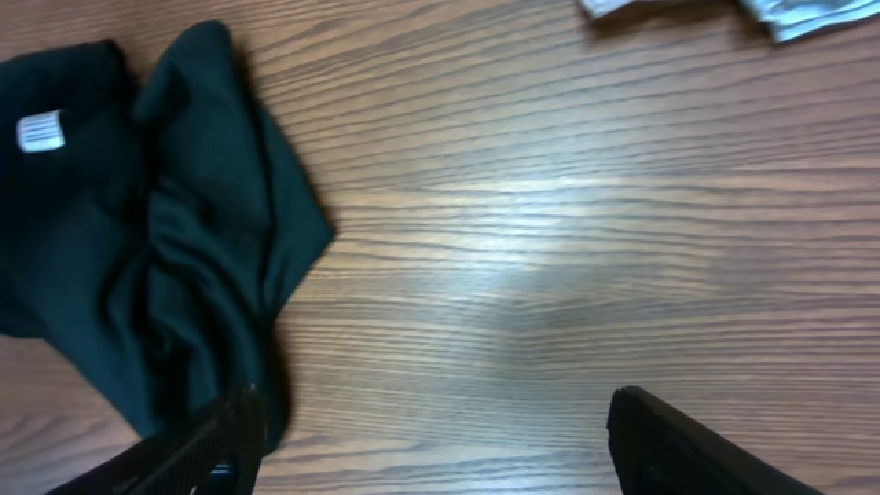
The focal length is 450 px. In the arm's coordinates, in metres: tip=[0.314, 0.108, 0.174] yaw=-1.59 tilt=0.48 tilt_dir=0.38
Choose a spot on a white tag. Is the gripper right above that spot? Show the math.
White tag: at (41, 136)
Going straight down, the gripper lands at: (497, 306)
Offset right in the image ≈ -0.291 m
Offset up in the image ≈ 0.108 m
Image right, in the arm's axes = (cos(yaw), sin(yaw)) = (cos(-1.59), sin(-1.59)) = (-0.019, -1.000)
Image up, in the arm's axes = (-sin(yaw), cos(yaw)) = (1.000, -0.019)
Move = offset right × image right + offset up × image up = -0.291 × (-0.019, -1.000) + 0.108 × (1.000, -0.019) = (0.114, 0.289) m
Target = tip + move = (0.314, 0.108) + (0.114, 0.289) = (0.428, 0.397) m
Length of the move = √(0.114² + 0.289²) = 0.311 m
Lined up (within 0.02 m)? 0.311 ≥ 0.02, so no
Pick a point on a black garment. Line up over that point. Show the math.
Black garment: at (167, 233)
Going straight down, the gripper lands at: (497, 306)
Offset right in the image ≈ -0.203 m
Offset up in the image ≈ 0.045 m
Image right, in the arm's axes = (cos(yaw), sin(yaw)) = (cos(-1.59), sin(-1.59)) = (-0.019, -1.000)
Image up, in the arm's axes = (-sin(yaw), cos(yaw)) = (1.000, -0.019)
Move = offset right × image right + offset up × image up = -0.203 × (-0.019, -1.000) + 0.045 × (1.000, -0.019) = (0.049, 0.202) m
Target = tip + move = (0.314, 0.108) + (0.049, 0.202) = (0.363, 0.310) m
Length of the move = √(0.049² + 0.202²) = 0.208 m
Lined up already (within 0.02 m)? 0.208 ≥ 0.02, so no
